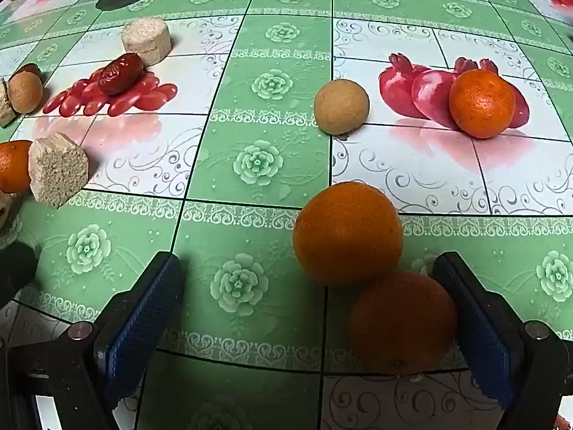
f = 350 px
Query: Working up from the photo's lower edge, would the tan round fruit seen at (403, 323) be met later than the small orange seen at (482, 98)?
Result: No
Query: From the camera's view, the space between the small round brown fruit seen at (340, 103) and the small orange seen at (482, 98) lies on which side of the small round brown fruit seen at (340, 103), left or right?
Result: Right
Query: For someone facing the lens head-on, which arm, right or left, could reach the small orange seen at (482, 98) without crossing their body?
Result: Left
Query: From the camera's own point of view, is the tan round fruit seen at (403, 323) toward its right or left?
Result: Right
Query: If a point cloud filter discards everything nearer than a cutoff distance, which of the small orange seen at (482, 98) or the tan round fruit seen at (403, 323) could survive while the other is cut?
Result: The small orange
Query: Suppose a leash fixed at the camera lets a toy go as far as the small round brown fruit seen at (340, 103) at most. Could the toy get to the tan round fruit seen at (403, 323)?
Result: Yes
